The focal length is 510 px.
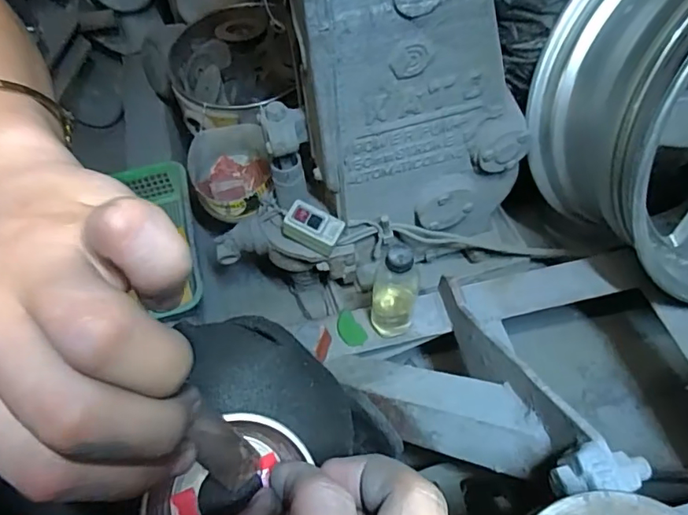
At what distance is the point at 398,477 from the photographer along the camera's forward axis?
17.7 centimetres

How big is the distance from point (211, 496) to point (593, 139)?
62.8 centimetres

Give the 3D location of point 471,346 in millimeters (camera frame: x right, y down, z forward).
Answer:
(156, 109, 626)

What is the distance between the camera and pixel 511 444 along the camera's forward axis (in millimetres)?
502

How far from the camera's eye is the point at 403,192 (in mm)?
736

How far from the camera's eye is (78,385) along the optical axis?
126mm

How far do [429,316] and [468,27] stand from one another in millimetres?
367

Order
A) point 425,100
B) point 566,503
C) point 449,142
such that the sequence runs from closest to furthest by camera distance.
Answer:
point 566,503 < point 425,100 < point 449,142

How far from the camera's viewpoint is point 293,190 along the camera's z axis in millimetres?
753

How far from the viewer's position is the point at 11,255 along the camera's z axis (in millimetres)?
139

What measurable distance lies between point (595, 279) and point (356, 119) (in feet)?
1.361

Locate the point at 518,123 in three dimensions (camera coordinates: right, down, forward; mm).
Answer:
(240, -185, 703)

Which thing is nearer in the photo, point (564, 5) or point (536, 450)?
point (536, 450)

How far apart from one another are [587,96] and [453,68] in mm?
191

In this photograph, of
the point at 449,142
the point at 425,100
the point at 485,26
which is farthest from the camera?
the point at 449,142

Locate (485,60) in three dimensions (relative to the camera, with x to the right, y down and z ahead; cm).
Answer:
(16.3, -22.8, 58.8)

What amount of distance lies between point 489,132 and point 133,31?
2.748 ft

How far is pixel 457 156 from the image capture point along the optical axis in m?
0.709

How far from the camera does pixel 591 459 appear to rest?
0.388 metres

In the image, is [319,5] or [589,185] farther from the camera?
[589,185]

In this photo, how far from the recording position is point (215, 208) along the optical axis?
0.833 metres

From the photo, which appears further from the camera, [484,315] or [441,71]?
[484,315]

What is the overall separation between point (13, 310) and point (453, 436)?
499 mm
